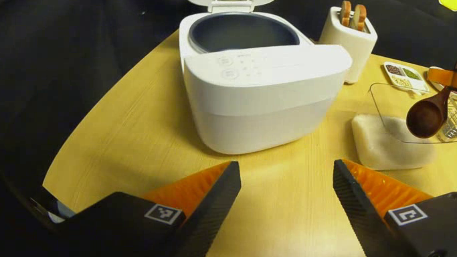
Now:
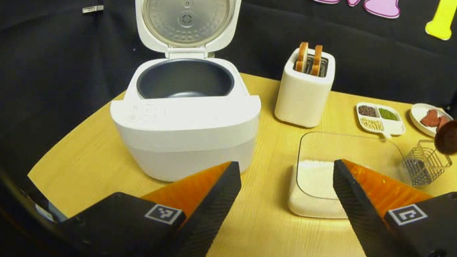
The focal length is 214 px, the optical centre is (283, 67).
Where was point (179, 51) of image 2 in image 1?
[224, 5]
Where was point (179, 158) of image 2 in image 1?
[272, 114]
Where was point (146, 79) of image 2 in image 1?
[200, 32]
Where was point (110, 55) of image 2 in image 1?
[118, 22]
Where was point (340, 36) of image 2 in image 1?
[365, 0]
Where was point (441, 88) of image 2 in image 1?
[449, 55]
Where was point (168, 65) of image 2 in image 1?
[217, 19]
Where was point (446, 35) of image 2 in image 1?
[456, 7]
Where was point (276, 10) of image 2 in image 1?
out of view
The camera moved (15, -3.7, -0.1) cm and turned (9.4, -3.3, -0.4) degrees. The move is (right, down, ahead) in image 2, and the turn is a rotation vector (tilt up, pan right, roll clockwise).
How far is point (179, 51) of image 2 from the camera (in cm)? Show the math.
Match in image 1: (224, 5)
Lens distortion: too large to triangulate
Depth by eye: about 47.4 cm
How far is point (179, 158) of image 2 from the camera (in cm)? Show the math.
Match in image 1: (272, 114)
Lens distortion: too large to triangulate
Depth by eye: about 25.6 cm
